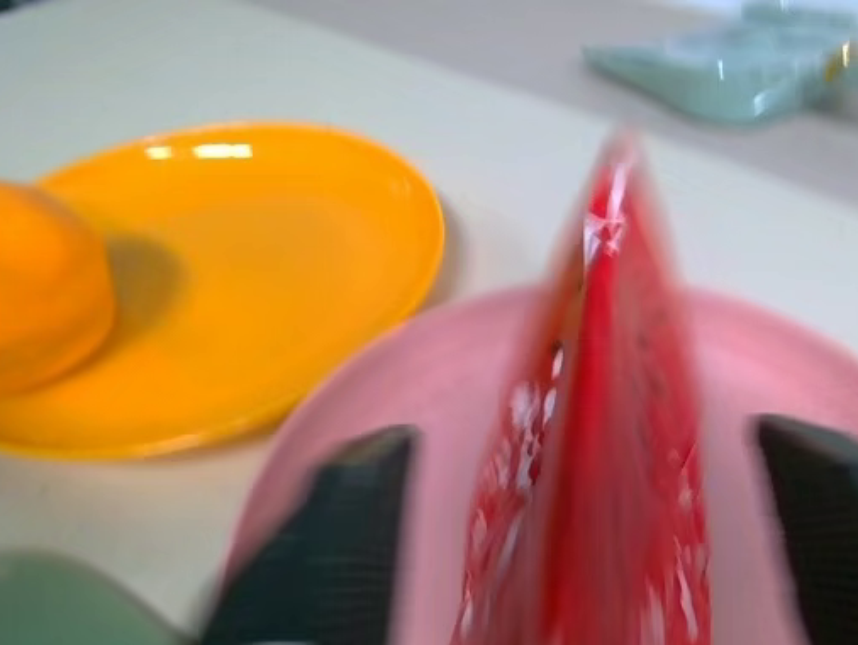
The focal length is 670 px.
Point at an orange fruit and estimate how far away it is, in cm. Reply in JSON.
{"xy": [34, 284], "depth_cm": 21.1}
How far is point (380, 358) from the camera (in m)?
0.217
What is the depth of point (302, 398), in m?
0.212
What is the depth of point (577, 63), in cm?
43.2
